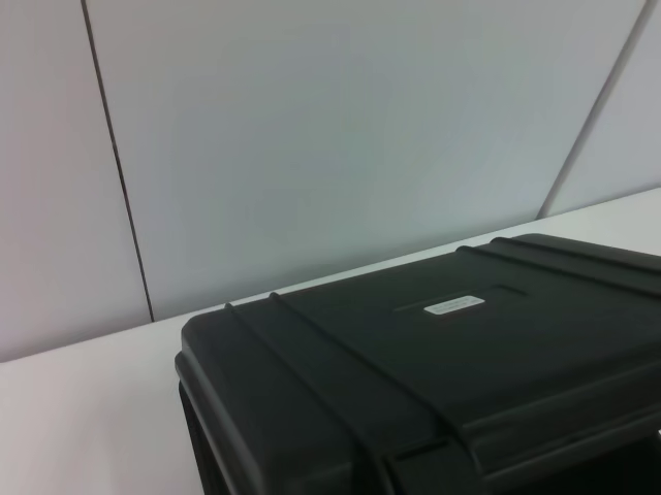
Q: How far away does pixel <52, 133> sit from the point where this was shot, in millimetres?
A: approximately 372 millimetres
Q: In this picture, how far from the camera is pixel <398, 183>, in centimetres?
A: approximately 52 centimetres
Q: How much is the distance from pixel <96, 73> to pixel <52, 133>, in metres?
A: approximately 0.05 metres
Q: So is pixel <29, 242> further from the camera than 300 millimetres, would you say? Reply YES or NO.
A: YES
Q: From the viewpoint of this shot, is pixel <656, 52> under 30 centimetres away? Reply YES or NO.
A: NO
